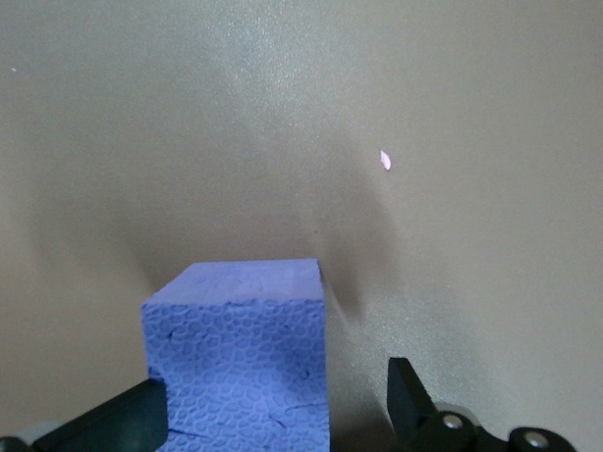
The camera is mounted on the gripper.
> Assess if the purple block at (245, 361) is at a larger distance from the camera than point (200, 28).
No
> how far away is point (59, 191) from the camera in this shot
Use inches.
7.0 in
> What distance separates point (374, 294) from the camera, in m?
0.181 m
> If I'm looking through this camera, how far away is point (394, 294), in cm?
18.1 cm
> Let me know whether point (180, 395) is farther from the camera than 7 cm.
Yes
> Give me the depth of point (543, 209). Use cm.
17.4 cm
